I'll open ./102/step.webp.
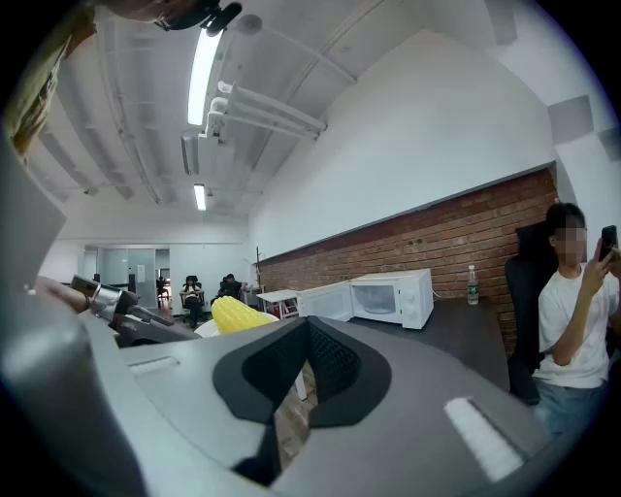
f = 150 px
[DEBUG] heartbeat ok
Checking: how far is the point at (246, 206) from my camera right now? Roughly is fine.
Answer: 4.1 m.
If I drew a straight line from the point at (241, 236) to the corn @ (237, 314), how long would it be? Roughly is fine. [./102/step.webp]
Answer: 4.7 m.
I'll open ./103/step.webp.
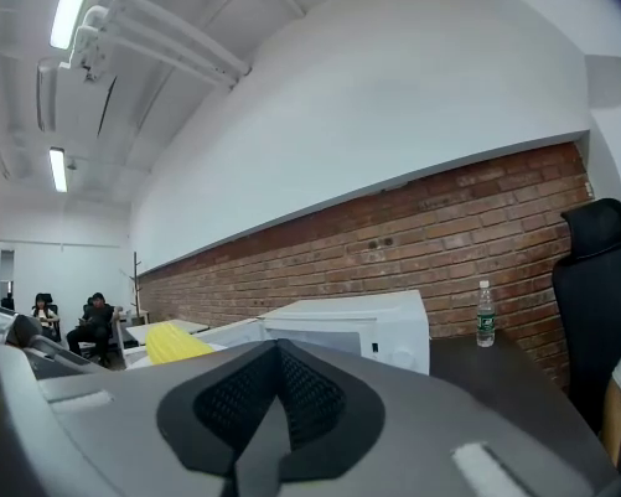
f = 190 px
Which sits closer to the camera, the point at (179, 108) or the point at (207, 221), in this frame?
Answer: The point at (207, 221).
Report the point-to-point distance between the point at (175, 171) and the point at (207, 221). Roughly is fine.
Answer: 1.0 m.
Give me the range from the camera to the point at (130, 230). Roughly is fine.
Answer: 2.8 m.
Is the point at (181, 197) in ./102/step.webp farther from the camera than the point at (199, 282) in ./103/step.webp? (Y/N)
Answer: Y.
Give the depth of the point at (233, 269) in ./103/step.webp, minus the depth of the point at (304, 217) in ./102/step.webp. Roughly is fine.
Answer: -0.6 m.
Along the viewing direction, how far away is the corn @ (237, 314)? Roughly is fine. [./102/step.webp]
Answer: 0.2 m.
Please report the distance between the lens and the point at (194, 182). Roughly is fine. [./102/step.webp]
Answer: 2.5 m.
